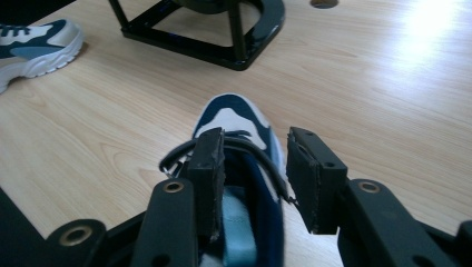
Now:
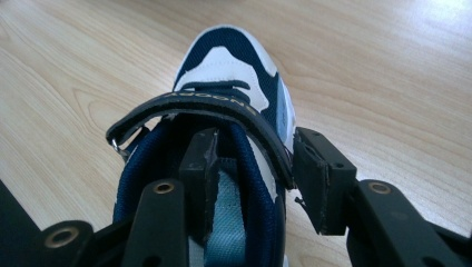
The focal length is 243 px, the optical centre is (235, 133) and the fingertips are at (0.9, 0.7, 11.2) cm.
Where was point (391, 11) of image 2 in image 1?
[348, 82]
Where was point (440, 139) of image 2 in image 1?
[395, 172]
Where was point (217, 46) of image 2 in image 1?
[224, 107]
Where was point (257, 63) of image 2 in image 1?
[255, 119]
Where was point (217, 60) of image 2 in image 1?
[225, 117]
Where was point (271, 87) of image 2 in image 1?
[266, 135]
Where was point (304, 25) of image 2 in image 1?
[286, 92]
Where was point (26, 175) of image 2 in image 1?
[55, 216]
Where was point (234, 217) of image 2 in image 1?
[245, 231]
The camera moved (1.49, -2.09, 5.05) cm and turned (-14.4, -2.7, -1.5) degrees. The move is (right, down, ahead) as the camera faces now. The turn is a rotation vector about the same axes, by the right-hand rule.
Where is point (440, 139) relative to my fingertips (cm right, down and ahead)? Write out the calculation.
In image 1: (395, 172)
Lens distortion: small
With the camera's turn undone = (395, 172) rotated by (14.4, 2.7, 1.5) degrees = (410, 115)
Shift in x = 410 − 440 = -30 px
Pixels from centre = 410 − 235 = 175 px
Depth = (focal length × move right − pixels from centre × move ahead) ÷ shift = (243 × 1.49 − 175 × 5.05) ÷ (-30) = (362.07 − 883.75) ÷ (-30) = -521.68 ÷ (-30) = 17.4 cm
Right of the camera ≈ 14.9 cm
Down from the camera ≈ 0.5 cm
From the fingertips = (right, down, depth) − fingertips = (14.9, 0.5, 17.4) − (0.9, 0.7, 11.2) = (14.0, -0.2, 6.2) cm
Would the fingertips close on that exact spot? no
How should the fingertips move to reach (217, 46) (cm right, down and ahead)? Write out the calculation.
In image 1: (224, 107)
Lens distortion: small
With the camera's turn undone = (224, 107) rotated by (14.4, 2.7, 1.5) degrees = (237, 42)
Shift in x = 237 − 217 = 20 px
Pixels from centre = 237 − 235 = 2 px
Depth = (focal length × move right − pixels from centre × move ahead) ÷ shift = (243 × 1.49 − 2 × 5.05) ÷ 20 = (362.07 − 10.1) ÷ 20 = 351.97 ÷ 20 = 17.6 cm
Right of the camera = (x − centre x) × depth ÷ focal length = (217 − 235) × 17.6 ÷ 243 = -1.3 cm
Down from the camera = (y − centre y) × depth ÷ focal length = (46 − 133) × 17.6 ÷ 243 = -6.3 cm
From the fingertips = (right, down, depth) − fingertips = (-1.3, -6.3, 17.6) − (0.9, 0.7, 11.2) = (-2.2, -7.0, 6.4) cm
Would the fingertips close on that exact spot? no
